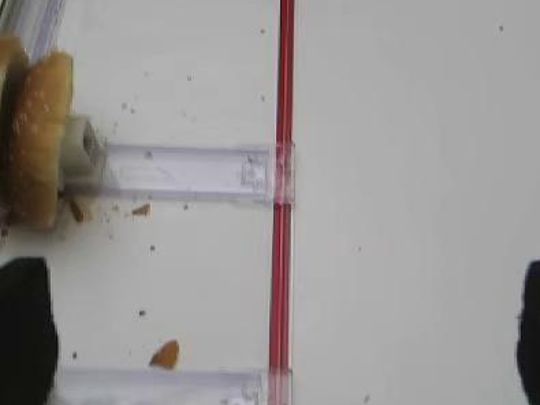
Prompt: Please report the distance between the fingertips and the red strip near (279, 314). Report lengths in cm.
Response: 24.8 centimetres

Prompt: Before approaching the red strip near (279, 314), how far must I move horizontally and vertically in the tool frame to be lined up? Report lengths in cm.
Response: left 0.3 centimetres, down 15.1 centimetres

